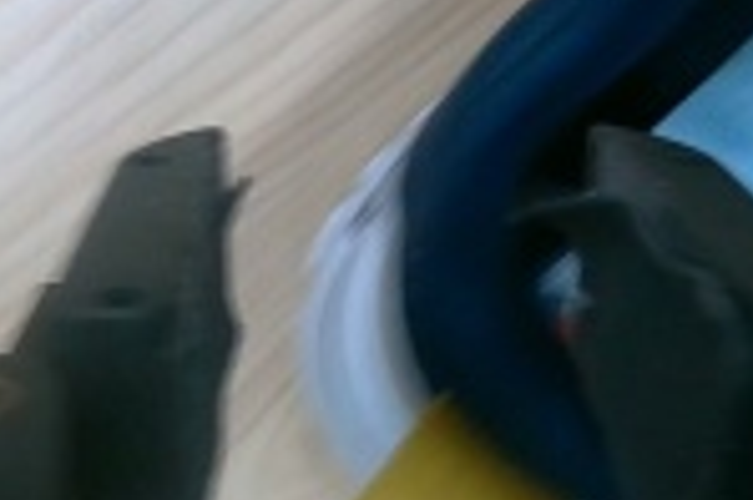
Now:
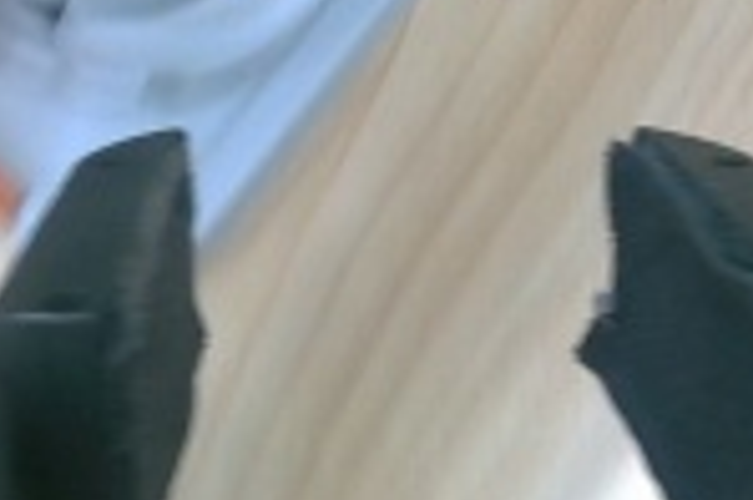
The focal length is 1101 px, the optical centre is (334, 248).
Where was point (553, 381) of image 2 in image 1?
out of view
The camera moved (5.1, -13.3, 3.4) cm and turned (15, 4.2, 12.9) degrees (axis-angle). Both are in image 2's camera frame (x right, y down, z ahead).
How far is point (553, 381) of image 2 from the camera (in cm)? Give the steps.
Match in image 1: out of view, so can't triangulate
Depth ≈ 20.4 cm
